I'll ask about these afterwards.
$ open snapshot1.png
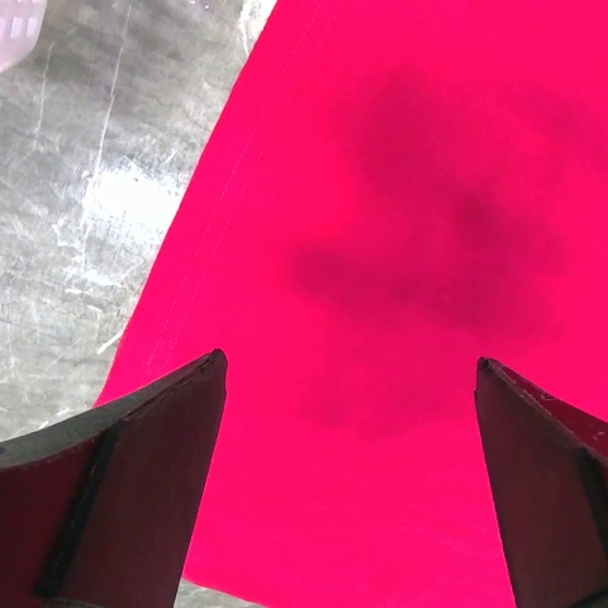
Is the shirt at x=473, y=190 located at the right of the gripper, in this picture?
Yes.
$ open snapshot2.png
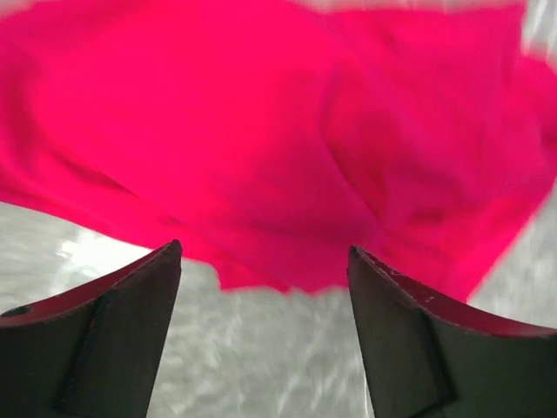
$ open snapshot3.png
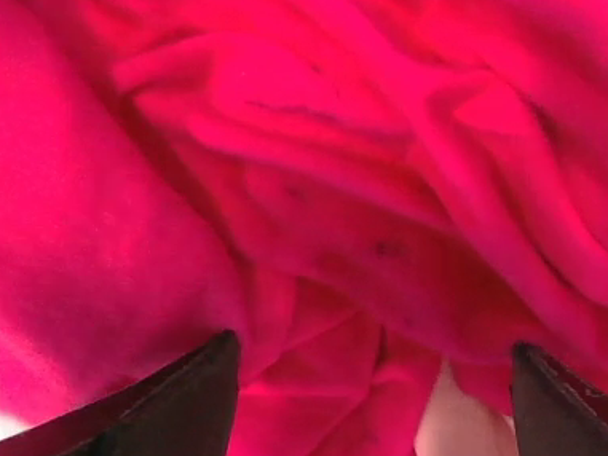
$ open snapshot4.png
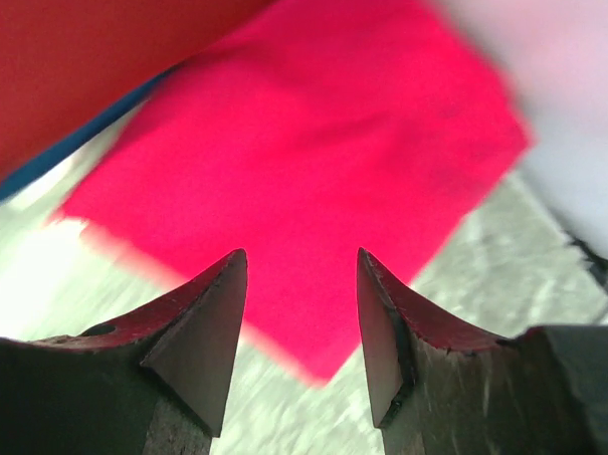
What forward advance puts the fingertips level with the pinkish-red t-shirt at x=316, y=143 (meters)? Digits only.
0.108
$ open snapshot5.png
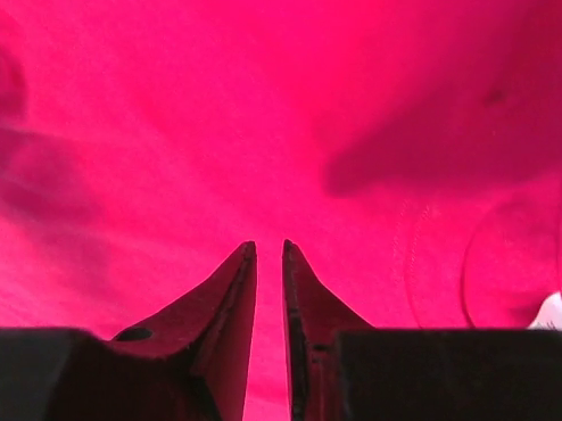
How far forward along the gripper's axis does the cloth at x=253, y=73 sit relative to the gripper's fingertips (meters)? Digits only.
0.041
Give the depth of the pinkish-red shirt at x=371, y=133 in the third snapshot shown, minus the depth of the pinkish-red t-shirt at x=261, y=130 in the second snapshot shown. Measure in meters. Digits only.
-0.131
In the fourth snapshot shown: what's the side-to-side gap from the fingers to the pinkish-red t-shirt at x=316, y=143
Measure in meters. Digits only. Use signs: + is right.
+0.006
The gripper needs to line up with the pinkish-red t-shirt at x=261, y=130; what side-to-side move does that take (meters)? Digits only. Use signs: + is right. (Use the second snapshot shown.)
-0.007
